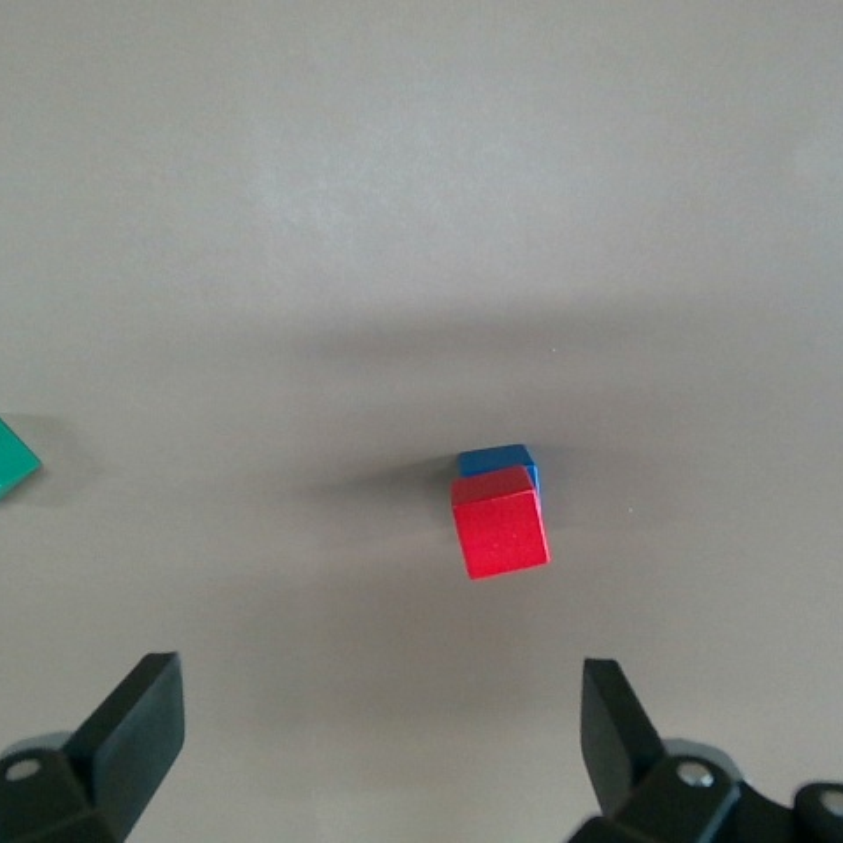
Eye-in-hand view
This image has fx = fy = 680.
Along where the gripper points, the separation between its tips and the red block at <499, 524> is 0.232 m.
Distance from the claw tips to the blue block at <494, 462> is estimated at 0.302 m.
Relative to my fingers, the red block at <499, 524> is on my right.
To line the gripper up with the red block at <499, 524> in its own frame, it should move 0.052 m to the right and 0.026 m down.
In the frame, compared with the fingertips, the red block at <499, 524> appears higher.
